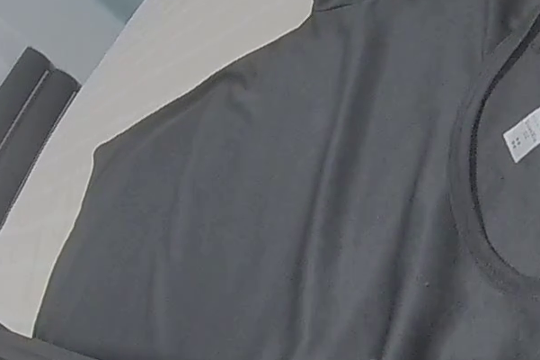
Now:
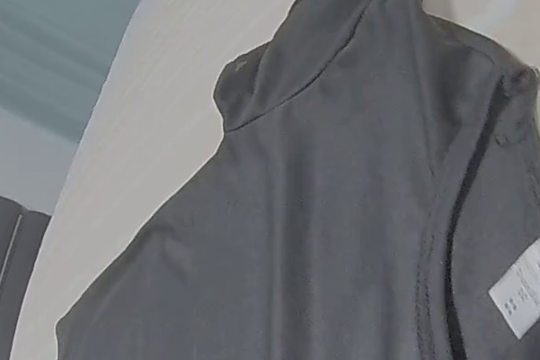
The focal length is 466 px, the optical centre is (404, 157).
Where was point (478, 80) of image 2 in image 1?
[530, 7]
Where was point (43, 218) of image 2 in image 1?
[69, 78]
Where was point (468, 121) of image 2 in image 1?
[516, 31]
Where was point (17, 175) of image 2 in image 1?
[54, 32]
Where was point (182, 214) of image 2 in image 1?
[256, 69]
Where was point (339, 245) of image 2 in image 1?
[398, 98]
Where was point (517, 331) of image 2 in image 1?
[516, 157]
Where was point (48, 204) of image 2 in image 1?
[83, 62]
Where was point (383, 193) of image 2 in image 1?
[441, 68]
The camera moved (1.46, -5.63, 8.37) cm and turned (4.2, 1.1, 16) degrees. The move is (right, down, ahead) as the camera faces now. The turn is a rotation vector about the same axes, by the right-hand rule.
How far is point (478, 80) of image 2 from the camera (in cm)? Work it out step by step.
Match in image 1: (530, 7)
Lens distortion: too large to triangulate
Depth: about 20.7 cm
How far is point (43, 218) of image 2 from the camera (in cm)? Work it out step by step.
Match in image 1: (69, 78)
Lens distortion: too large to triangulate
Depth: about 194.5 cm
